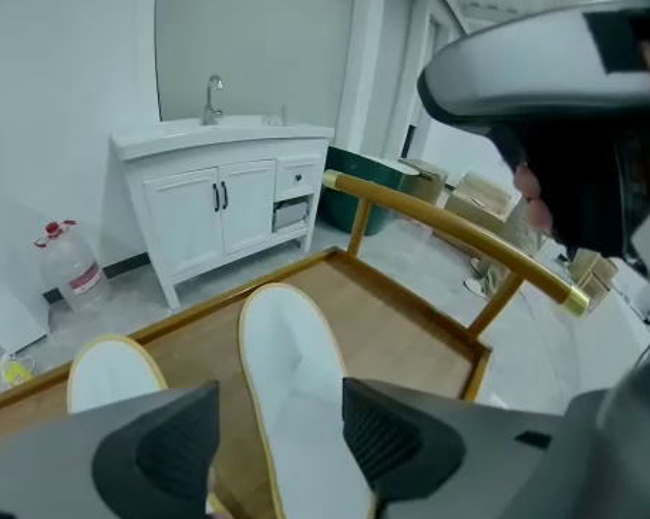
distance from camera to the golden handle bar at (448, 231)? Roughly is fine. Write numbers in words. twenty-six centimetres
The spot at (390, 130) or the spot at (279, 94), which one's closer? the spot at (279, 94)
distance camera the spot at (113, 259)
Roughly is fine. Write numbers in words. eighty-seven centimetres
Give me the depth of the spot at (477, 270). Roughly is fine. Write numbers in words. one hundred ninety-four centimetres
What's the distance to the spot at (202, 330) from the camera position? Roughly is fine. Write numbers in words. twenty-one centimetres
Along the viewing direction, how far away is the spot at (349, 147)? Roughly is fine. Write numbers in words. two hundred two centimetres
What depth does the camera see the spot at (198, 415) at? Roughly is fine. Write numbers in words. six centimetres
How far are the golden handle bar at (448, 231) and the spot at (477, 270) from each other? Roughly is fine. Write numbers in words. two hundred fourteen centimetres
